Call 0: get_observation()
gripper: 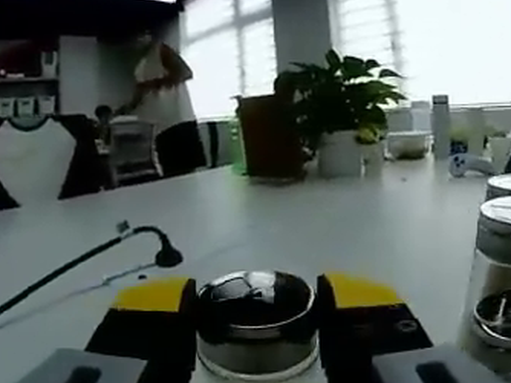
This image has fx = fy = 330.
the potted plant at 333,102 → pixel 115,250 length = 71 centimeters.
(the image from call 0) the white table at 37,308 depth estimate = 29 centimeters.
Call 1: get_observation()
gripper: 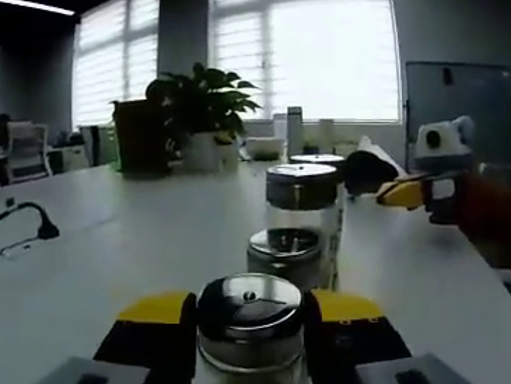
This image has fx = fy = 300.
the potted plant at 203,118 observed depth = 95 centimeters.
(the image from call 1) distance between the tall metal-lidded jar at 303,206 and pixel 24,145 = 293 centimeters.
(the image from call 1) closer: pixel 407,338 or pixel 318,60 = Pixel 407,338.
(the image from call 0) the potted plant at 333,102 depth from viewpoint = 89 centimeters.
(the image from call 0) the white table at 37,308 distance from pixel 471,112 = 125 centimeters.
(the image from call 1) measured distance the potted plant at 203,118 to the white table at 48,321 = 84 centimeters.
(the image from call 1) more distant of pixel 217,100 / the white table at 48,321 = Pixel 217,100.
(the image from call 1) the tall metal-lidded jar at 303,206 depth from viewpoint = 21 centimeters.
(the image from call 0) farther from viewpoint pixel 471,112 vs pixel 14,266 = Pixel 471,112.
